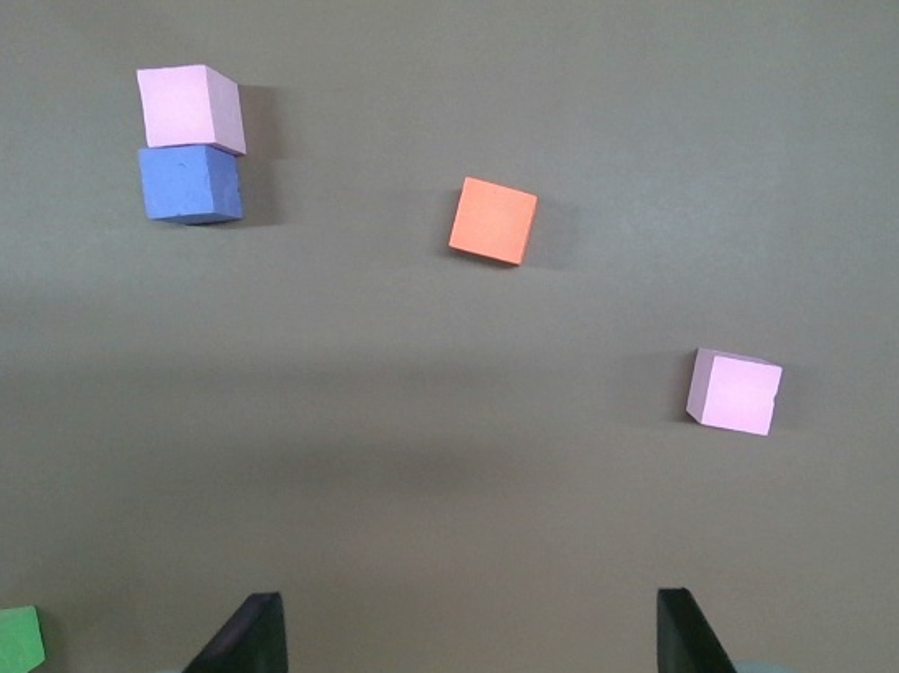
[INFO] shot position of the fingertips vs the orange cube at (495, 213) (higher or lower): lower
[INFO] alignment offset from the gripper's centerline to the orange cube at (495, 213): 0.1 in to the left and 5.7 in up
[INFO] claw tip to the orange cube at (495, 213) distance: 16.3 in
